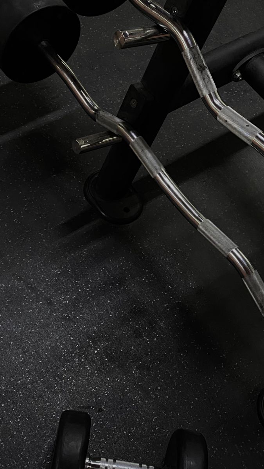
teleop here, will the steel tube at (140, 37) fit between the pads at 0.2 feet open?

yes

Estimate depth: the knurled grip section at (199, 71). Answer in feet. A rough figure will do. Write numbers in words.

five feet

